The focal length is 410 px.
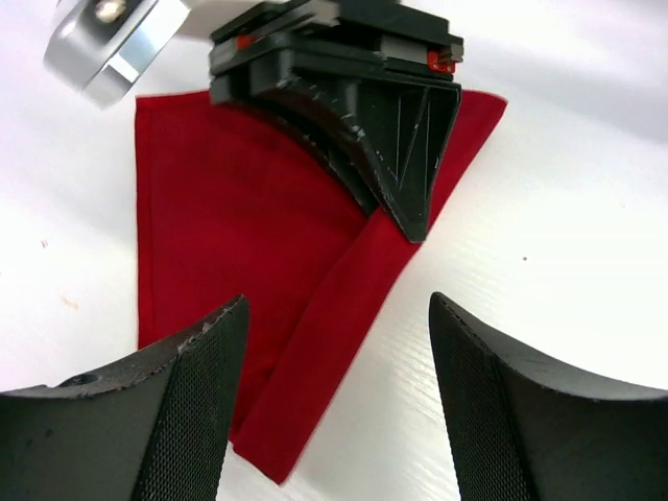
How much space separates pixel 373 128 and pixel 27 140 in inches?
10.42

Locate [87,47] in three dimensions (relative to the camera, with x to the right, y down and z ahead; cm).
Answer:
(-7.3, -5.9, 11.7)

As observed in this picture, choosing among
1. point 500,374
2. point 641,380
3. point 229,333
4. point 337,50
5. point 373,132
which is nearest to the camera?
point 500,374

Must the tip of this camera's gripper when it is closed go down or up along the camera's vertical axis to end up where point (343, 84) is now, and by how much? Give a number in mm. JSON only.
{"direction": "up", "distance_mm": 83}

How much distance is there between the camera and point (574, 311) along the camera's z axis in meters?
0.220

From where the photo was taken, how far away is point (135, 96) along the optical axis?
0.300 m

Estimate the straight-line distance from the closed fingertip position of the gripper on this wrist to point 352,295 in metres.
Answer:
0.058

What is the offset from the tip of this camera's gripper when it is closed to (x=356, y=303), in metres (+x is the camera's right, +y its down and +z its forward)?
(0.010, 0.007, 0.056)

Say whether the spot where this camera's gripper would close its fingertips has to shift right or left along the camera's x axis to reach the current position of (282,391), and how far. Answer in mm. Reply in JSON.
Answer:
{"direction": "left", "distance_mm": 26}

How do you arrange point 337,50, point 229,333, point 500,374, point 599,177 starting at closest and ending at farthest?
point 500,374 → point 229,333 → point 337,50 → point 599,177

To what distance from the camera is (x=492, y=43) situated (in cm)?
30.3

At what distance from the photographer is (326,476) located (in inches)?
7.66

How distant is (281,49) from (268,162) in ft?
0.430

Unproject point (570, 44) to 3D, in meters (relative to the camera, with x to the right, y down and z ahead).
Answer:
(0.170, -0.153, 0.298)

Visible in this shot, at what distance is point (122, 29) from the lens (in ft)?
0.391

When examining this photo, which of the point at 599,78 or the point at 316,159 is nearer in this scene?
the point at 316,159

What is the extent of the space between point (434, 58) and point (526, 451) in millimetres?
166

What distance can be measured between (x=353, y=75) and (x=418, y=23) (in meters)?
0.039

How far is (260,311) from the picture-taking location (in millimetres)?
227

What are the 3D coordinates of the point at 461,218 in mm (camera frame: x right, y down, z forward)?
(73, -20, 246)

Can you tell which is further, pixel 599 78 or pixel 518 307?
pixel 599 78

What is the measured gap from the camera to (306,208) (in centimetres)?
24.9

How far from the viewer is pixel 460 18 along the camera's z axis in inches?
12.43

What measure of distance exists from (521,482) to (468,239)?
17.9 centimetres

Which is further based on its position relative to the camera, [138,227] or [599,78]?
[599,78]

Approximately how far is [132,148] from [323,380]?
208 millimetres

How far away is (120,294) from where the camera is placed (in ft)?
0.780
